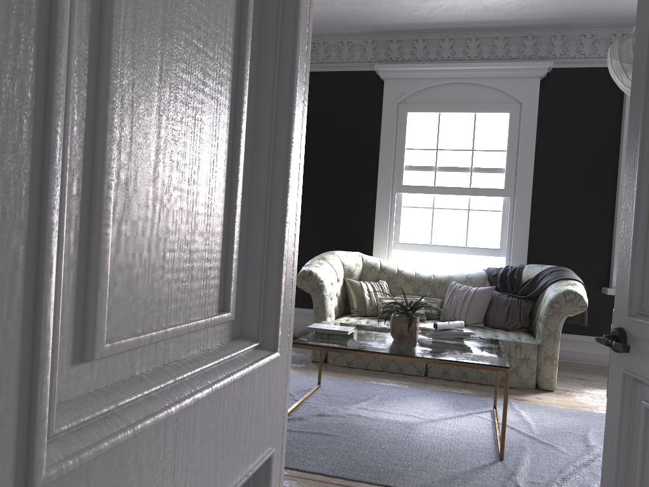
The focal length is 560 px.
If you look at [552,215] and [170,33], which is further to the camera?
[552,215]

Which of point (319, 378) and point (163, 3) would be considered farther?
point (319, 378)

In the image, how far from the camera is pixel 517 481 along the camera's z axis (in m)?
3.00

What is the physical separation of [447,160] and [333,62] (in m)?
2.00

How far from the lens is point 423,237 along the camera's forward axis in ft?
23.1

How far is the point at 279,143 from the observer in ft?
2.96

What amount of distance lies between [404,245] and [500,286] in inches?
56.2

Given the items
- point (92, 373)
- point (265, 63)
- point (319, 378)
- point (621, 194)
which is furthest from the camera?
point (621, 194)

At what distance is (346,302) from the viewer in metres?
6.33

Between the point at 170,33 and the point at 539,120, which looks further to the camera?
the point at 539,120

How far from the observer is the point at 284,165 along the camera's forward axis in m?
0.91

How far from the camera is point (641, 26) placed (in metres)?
1.76

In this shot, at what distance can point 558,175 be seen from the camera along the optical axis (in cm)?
666

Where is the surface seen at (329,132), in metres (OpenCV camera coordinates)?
(0.07, -1.61, 7.37)

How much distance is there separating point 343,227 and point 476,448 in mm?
4181

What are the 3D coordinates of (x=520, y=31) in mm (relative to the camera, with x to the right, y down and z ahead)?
(2328, -2649, 6668)

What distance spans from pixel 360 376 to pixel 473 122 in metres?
3.49

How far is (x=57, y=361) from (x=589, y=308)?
7.00 m

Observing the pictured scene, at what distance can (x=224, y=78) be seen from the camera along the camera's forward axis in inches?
30.1

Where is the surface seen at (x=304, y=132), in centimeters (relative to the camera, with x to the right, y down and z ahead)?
(-4, -22, 100)

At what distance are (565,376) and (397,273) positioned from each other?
6.80 ft

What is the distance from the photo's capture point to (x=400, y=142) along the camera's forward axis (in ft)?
23.1

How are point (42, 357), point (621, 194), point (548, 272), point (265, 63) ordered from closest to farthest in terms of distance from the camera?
point (42, 357)
point (265, 63)
point (548, 272)
point (621, 194)
